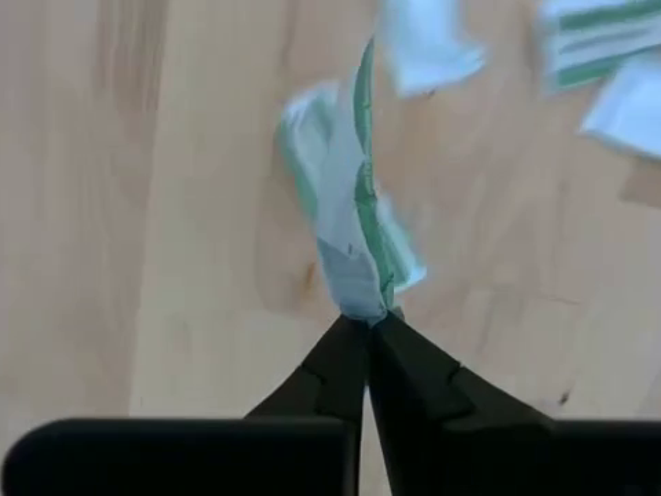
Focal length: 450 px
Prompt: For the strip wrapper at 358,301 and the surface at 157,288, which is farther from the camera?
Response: The surface at 157,288.

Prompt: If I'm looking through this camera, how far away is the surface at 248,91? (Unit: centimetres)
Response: 17.1 centimeters.

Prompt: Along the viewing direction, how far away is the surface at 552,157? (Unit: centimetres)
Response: 17.6 centimeters.

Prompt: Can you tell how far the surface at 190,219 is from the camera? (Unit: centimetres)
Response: 18.5 centimeters.

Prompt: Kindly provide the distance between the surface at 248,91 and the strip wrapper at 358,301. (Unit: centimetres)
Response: 10.7 centimeters.

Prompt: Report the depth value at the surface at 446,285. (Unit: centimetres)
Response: 19.1 centimeters.

